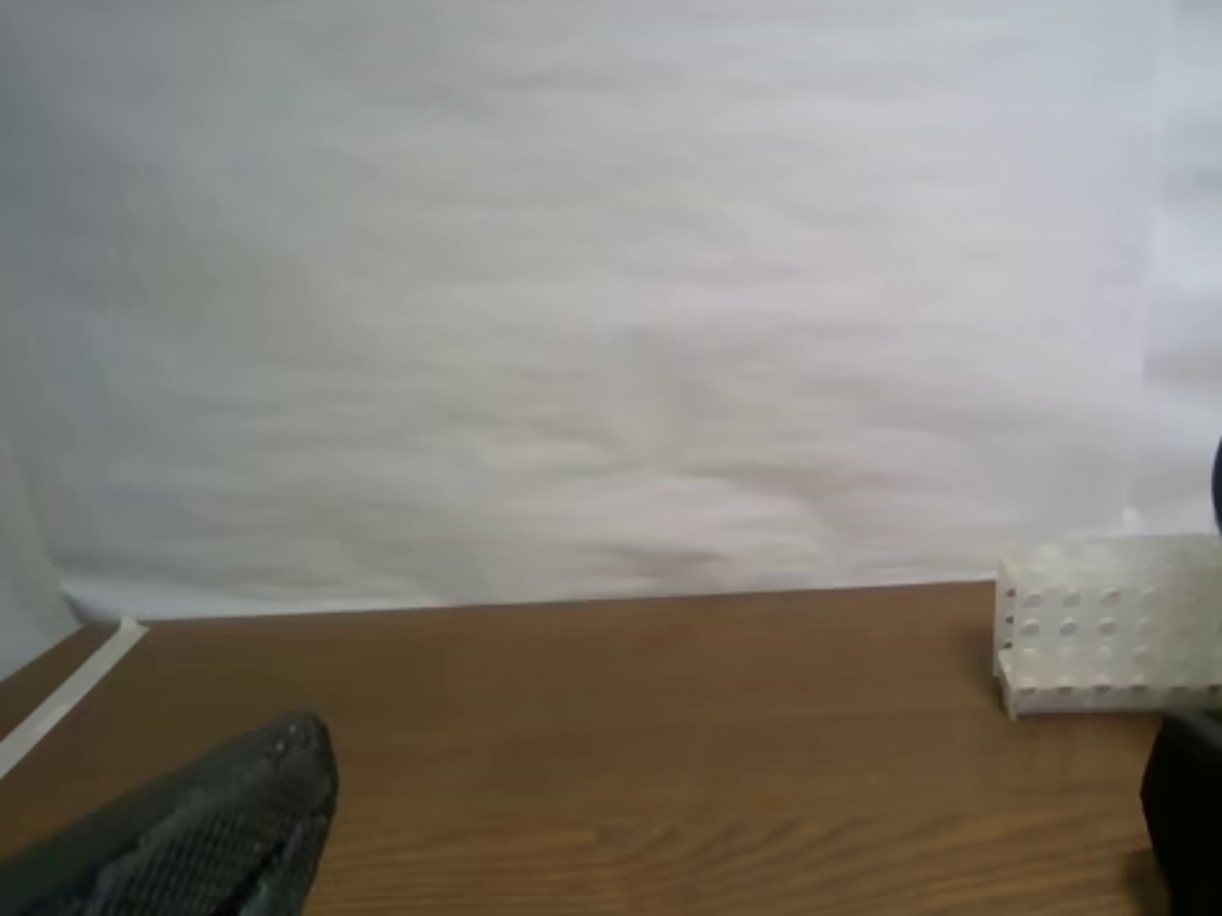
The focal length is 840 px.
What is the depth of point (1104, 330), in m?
0.622
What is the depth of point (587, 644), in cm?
62.6
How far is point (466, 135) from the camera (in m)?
0.595
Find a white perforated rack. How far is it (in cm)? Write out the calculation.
Pixel: (1125, 634)
Opposite edges: (1156, 536), (1159, 706)
Span in pixels = sqrt((1159 - 1156)^2 + (706 - 536)^2) = 170 px
True span ≈ 10.2 cm
Depth = focal length * true span / span in pixels = 840 * 10.2 / 170 = 50.4 cm
